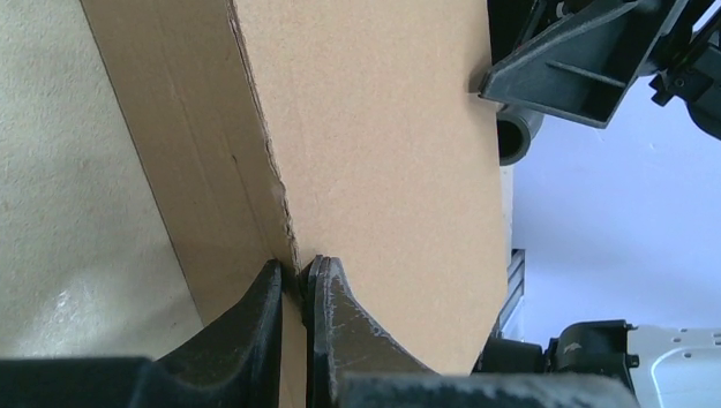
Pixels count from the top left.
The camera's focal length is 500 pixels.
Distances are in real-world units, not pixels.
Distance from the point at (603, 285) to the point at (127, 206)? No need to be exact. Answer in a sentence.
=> My estimate is 74 cm.
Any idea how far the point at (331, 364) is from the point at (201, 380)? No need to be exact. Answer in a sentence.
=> It's about 2 cm.
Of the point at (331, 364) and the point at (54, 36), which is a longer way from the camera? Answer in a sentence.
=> The point at (54, 36) is further away.
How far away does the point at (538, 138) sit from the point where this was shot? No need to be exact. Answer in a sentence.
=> Its depth is about 75 cm.
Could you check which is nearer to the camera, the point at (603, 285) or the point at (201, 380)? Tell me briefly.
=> the point at (201, 380)
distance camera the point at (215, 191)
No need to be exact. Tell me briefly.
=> Looks like 14 cm.
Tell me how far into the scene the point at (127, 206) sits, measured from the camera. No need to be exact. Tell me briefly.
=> 15 cm or so.
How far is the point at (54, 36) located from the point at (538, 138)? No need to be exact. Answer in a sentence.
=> It comes to 71 cm.
